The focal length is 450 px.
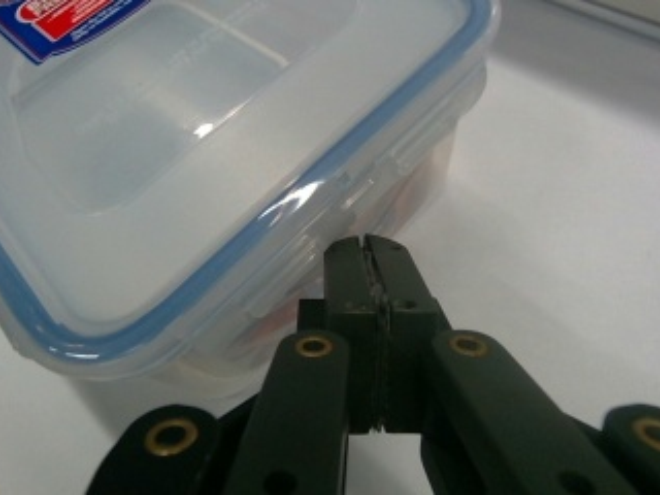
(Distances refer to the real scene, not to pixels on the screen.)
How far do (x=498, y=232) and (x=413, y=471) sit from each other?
3.12 inches

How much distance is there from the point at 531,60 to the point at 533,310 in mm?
107

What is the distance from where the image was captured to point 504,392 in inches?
2.40

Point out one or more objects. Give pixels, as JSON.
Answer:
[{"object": "box", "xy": [196, 153]}]

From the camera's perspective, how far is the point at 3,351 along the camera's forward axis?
6.13 inches

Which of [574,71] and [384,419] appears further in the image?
[574,71]

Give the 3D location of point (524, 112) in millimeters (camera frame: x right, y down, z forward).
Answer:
(74, -51, 171)

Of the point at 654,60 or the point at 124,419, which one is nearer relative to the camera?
the point at 124,419

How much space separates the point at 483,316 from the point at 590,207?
54mm

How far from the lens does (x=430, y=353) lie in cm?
7.2

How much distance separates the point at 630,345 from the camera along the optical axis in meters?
0.129

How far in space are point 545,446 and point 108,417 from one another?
13.4cm

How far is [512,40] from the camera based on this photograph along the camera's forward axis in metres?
0.188

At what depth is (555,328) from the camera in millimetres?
134

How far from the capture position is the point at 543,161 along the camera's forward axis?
0.160 meters

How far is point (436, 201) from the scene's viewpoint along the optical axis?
15.9cm

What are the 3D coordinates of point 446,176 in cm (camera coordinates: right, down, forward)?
(4.2, -2.6, 16.2)

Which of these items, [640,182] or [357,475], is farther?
[640,182]
